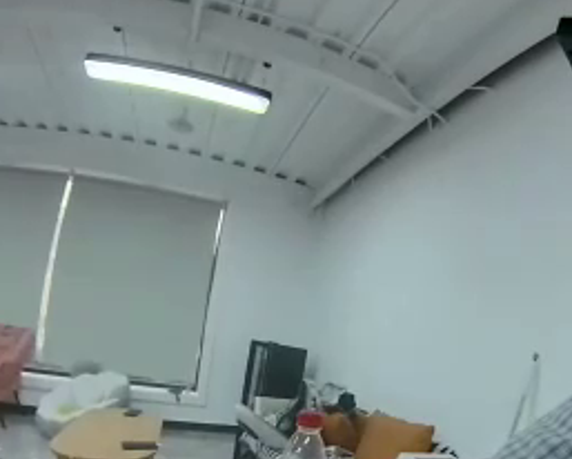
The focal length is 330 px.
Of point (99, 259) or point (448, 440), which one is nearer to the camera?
point (448, 440)

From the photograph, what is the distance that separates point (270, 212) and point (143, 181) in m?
1.44

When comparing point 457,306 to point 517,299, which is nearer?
point 517,299

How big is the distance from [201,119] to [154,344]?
228.8 centimetres

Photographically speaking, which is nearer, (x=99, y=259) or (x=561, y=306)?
(x=561, y=306)

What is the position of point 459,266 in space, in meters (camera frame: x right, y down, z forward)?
(0.947, 0.155, 1.746)

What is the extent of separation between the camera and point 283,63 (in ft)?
7.34

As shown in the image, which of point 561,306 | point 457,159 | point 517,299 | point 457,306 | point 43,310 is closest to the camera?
point 561,306

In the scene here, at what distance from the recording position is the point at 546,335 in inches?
43.19

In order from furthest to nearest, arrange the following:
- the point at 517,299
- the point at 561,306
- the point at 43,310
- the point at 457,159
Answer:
1. the point at 43,310
2. the point at 457,159
3. the point at 517,299
4. the point at 561,306

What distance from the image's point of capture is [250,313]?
3.76 meters

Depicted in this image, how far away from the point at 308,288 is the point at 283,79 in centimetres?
223.9

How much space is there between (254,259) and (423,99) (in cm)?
241.0

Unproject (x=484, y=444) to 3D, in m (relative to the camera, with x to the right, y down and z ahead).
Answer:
(0.897, 0.911, 1.140)

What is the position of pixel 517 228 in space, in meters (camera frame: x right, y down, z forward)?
(1.084, -0.077, 1.454)

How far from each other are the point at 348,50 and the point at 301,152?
4.721 ft

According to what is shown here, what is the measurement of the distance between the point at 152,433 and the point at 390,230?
2.14 metres

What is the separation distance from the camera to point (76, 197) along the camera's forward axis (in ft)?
12.07

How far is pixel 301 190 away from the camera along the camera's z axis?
14.127 feet

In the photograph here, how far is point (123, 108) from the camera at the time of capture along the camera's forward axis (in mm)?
3302

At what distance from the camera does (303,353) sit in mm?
3069

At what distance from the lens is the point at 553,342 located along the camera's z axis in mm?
1060

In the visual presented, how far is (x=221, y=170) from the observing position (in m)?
4.10
